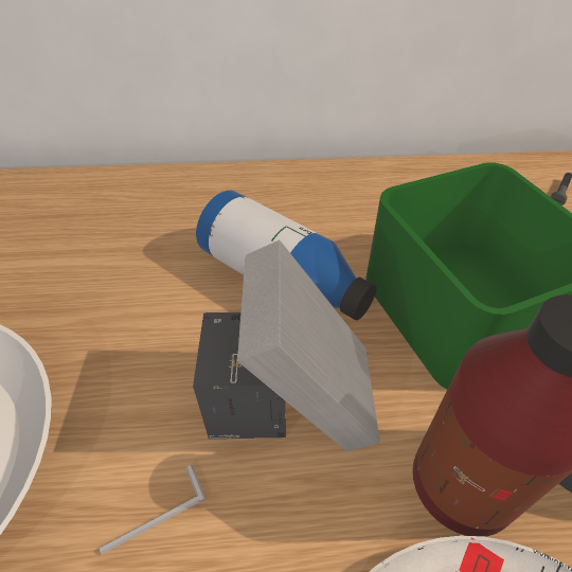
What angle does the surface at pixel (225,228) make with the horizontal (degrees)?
44
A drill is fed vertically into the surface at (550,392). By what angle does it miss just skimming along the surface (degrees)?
32
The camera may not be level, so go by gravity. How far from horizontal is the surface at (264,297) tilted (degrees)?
30
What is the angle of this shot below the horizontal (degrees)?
47
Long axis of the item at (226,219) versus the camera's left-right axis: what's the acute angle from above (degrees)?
39
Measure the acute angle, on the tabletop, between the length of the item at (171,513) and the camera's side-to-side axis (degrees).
28
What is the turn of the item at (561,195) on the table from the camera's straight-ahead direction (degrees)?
34
